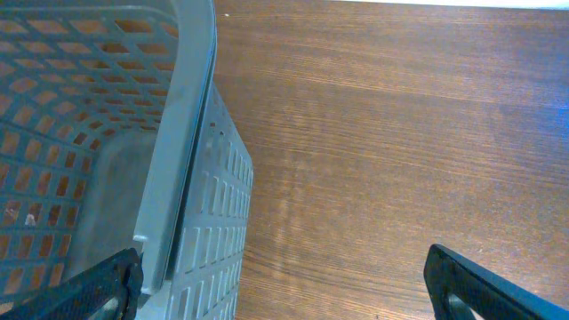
Query: How far would the fingers have to move in a straight line to touch the grey perforated basket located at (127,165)?
Result: 0.373m.
